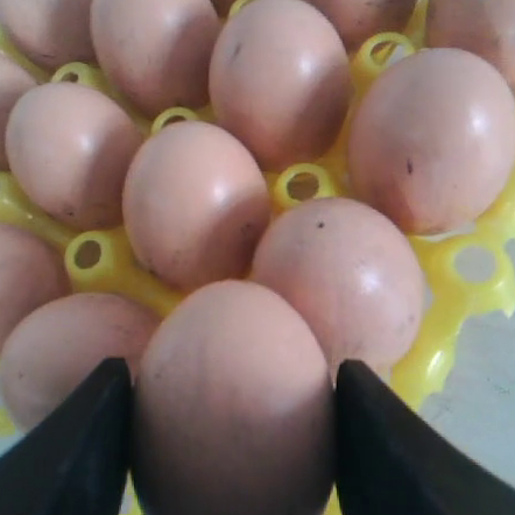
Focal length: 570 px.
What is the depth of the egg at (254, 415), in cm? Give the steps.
Physical size ≈ 3.6 cm
Edges: (134, 415), (332, 415)
Size in the image = 332 - 134 = 198 px
Depth = focal length · physical size / size in the image = 570 · 3.6 / 198 = 10.4 cm
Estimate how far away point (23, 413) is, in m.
0.147
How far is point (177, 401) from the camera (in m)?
0.097
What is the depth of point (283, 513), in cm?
9.5
